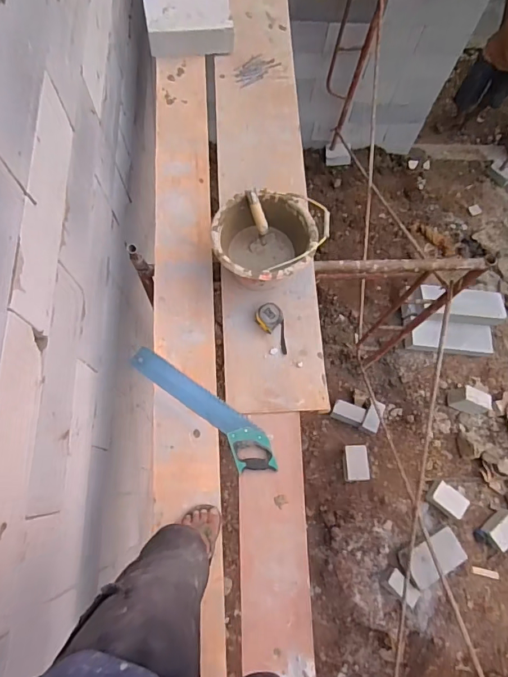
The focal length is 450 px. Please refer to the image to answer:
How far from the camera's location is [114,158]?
1544mm

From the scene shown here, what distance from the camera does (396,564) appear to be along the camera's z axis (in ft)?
7.50

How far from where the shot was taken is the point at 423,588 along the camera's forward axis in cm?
224.7

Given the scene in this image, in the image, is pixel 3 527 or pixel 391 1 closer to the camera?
pixel 3 527

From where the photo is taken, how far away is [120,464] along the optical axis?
1728 mm

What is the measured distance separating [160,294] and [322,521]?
1.68m

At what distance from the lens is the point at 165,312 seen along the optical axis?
128.2 centimetres

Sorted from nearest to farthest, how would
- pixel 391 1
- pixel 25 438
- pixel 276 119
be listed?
1. pixel 25 438
2. pixel 276 119
3. pixel 391 1

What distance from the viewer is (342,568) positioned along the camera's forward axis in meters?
2.28

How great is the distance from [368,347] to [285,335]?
1.44 meters

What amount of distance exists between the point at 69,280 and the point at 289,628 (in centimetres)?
100.3

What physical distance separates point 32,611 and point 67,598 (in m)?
0.19

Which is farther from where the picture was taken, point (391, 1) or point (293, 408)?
point (391, 1)

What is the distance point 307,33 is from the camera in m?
2.37

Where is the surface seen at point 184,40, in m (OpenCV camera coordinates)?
(-0.227, -0.974, 1.479)

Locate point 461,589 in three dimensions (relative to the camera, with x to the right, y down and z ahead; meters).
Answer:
(1.035, 1.254, 2.263)

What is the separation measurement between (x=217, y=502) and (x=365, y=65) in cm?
242.6

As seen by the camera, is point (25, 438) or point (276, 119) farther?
point (276, 119)

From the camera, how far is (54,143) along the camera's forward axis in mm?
1041

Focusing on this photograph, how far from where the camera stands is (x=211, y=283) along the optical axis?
133.9cm

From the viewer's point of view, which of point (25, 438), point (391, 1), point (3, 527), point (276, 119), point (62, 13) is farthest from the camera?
point (391, 1)

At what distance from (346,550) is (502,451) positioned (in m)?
1.00

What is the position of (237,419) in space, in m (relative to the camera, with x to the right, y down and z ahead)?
(-0.045, 0.220, 1.226)
